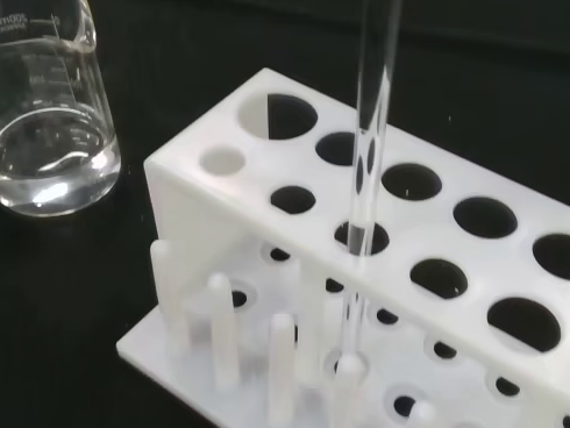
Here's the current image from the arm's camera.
**Say the depth of the spot at pixel column 88, row 289.
A: 229 mm B: 326 mm C: 161 mm**
B

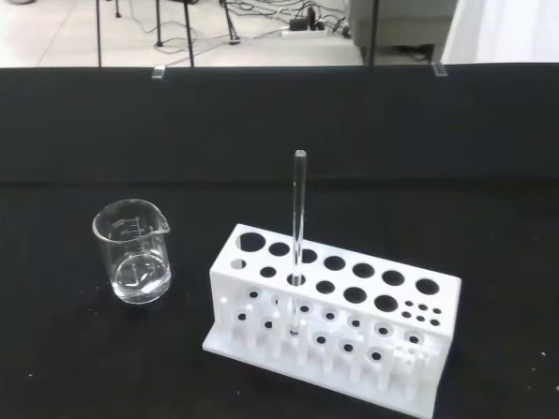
**Say the depth of the rack located at column 335, row 321.
A: 1174 mm B: 561 mm C: 812 mm**
B

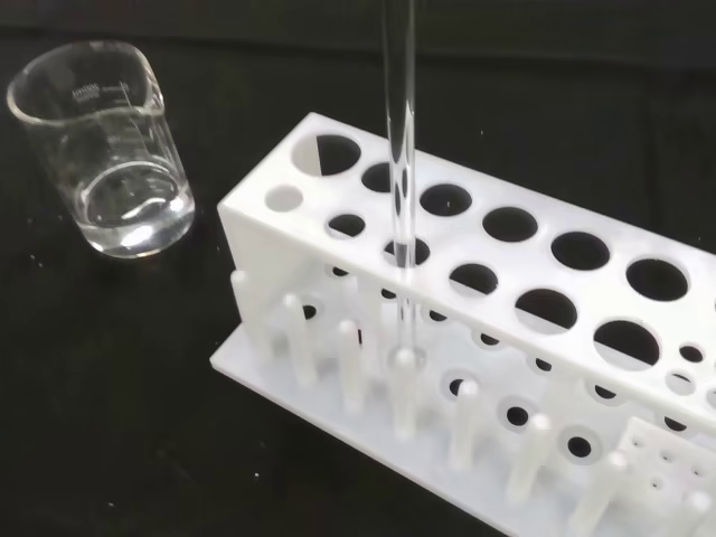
**Say the depth of the rod located at column 399, row 144.
A: 207 mm B: 371 mm**
A

